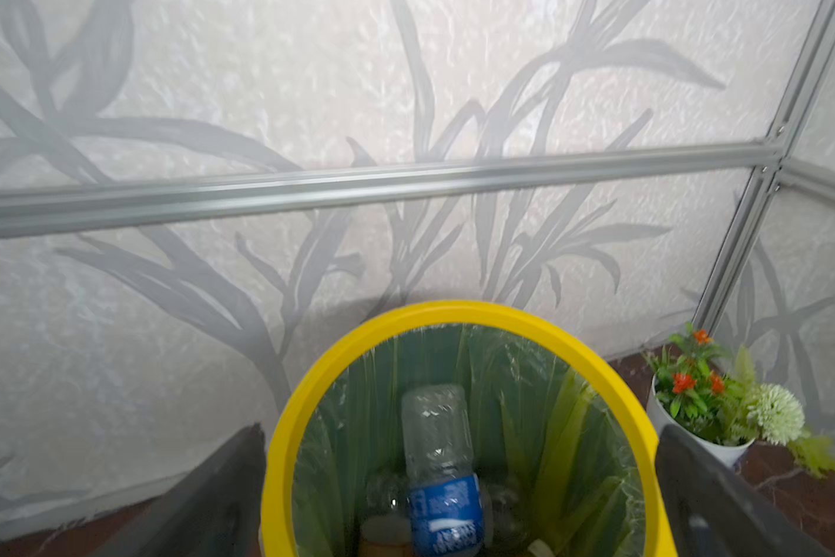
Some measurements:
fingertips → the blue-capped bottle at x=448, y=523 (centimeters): 32.3
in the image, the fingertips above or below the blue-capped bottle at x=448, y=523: above
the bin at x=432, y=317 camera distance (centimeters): 39.3
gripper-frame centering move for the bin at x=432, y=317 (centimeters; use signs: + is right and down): [-2.3, 16.6]
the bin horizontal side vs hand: left
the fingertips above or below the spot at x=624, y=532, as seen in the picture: above
